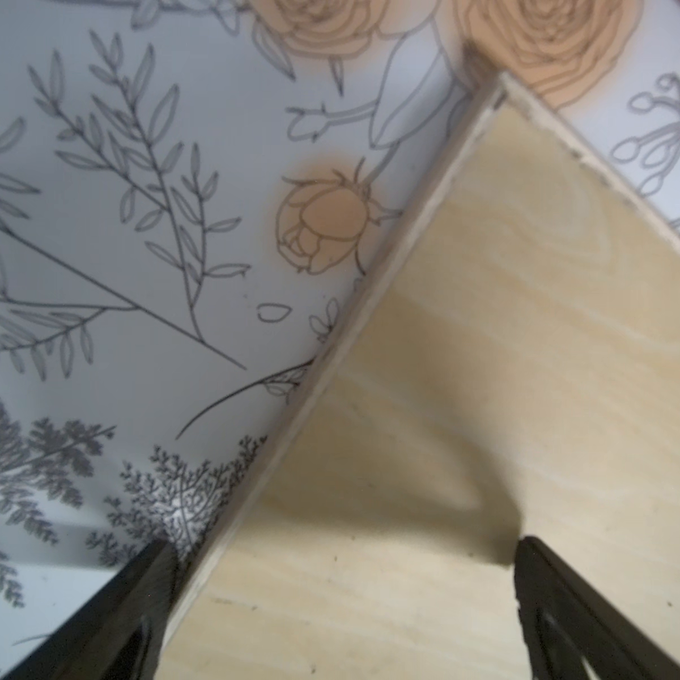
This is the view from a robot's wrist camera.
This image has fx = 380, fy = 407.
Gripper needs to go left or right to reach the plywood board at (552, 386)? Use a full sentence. The plywood board at (552, 386) is positioned to the gripper's right.
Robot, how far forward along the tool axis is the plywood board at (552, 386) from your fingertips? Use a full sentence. Along the tool axis, the plywood board at (552, 386) sits beyond the tool tip by 1.5cm.
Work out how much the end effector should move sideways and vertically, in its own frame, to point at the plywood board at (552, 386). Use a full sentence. To line the gripper up with the plywood board at (552, 386) in its own frame, it should move 5.1cm right and 3.7cm up.
